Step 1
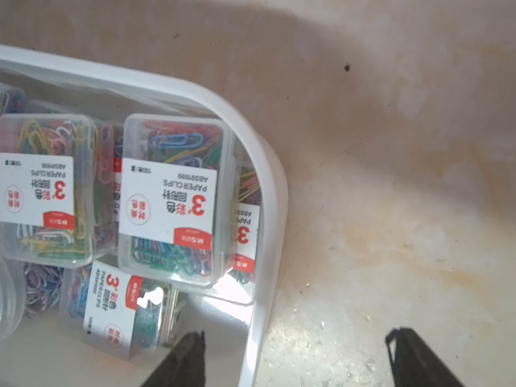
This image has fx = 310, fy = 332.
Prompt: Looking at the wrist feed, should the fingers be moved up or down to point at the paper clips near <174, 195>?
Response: up

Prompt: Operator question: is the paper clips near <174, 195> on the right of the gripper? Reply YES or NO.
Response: NO

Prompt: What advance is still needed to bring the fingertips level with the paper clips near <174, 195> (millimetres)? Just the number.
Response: 57

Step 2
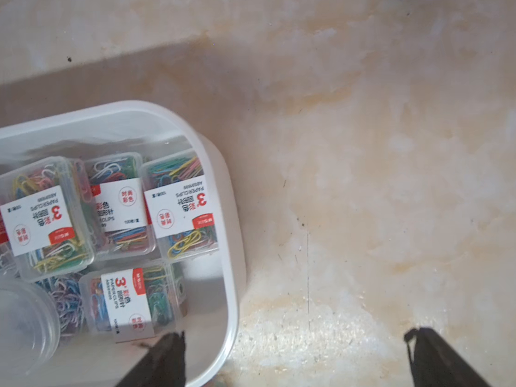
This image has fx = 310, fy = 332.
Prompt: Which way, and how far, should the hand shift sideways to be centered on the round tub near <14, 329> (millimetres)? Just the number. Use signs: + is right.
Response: -188

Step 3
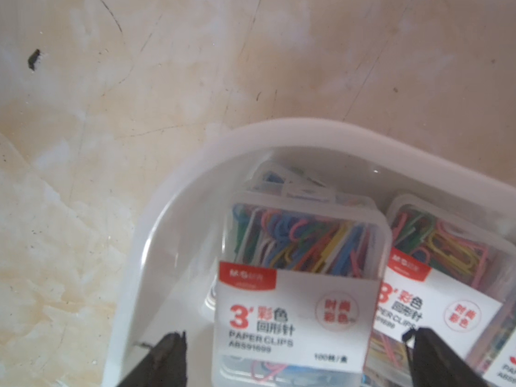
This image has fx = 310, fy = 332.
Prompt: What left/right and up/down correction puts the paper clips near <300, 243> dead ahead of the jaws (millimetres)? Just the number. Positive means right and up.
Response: +1, +29

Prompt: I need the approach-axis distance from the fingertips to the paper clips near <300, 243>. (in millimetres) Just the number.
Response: 14

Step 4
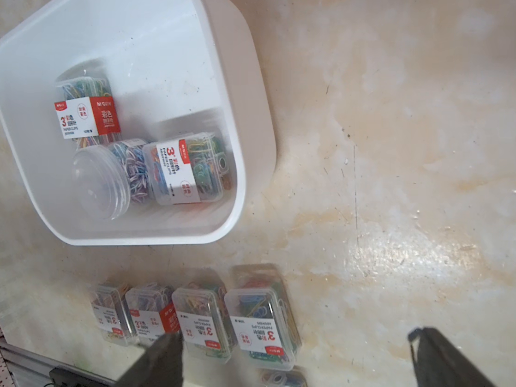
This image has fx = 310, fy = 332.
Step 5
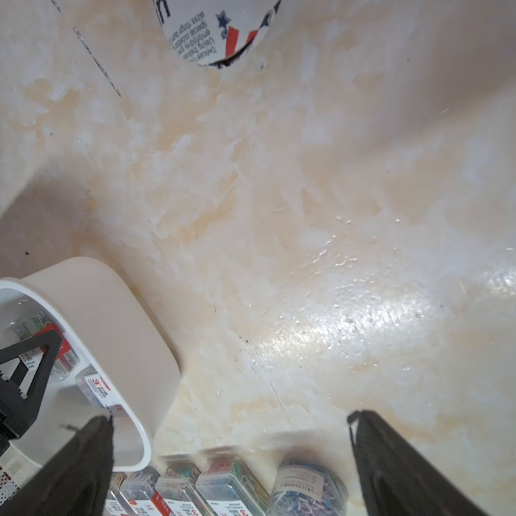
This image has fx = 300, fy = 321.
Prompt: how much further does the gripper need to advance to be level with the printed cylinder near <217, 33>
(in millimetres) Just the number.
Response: 84

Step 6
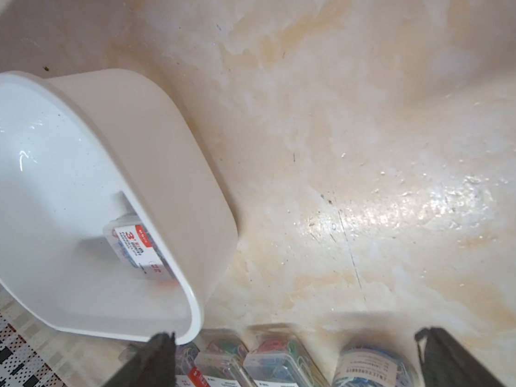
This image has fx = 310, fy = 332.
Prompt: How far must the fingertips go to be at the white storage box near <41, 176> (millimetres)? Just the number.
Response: 312

